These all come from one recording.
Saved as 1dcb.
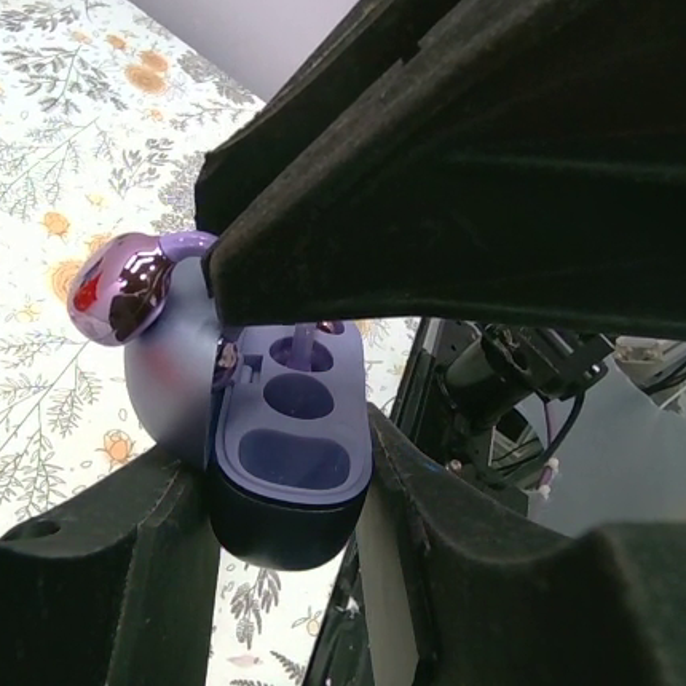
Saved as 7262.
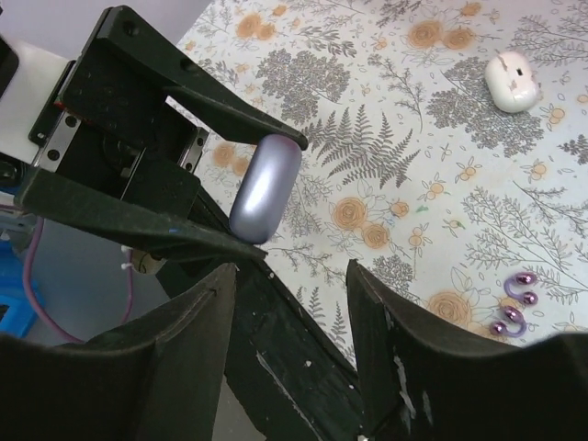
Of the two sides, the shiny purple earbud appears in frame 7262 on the right.
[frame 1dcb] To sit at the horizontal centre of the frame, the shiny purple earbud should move right.
